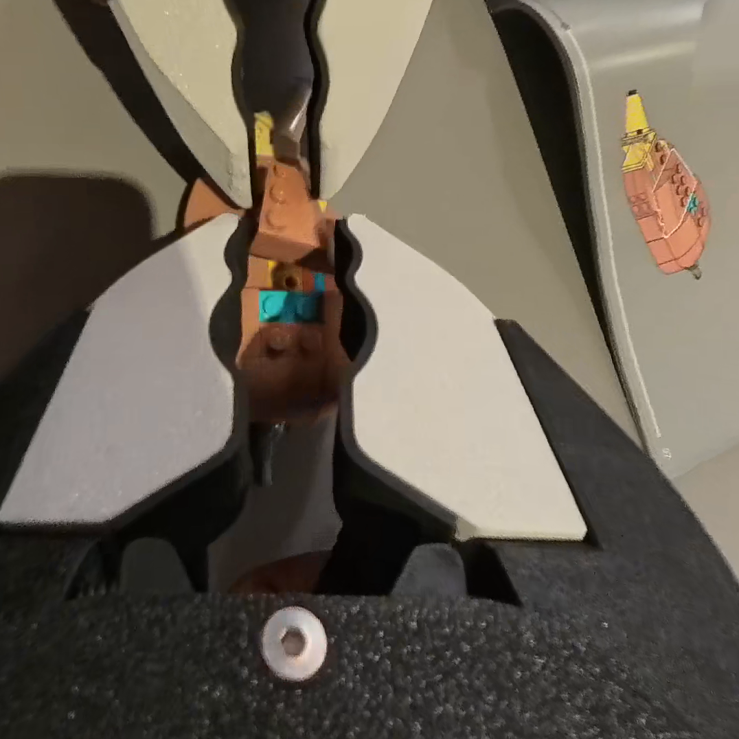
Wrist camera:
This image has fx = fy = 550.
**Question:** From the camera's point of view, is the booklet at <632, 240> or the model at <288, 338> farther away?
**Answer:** booklet

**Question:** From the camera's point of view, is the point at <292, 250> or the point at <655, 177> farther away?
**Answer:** point at <655, 177>

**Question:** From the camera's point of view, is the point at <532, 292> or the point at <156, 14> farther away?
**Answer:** point at <532, 292>

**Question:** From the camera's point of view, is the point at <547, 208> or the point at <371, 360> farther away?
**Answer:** point at <547, 208>

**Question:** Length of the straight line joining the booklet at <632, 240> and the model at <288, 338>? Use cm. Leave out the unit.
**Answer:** 14.1

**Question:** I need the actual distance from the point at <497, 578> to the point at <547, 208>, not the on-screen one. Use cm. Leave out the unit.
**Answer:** 16.7

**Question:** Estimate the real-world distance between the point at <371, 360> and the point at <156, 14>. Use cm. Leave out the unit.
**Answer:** 8.3

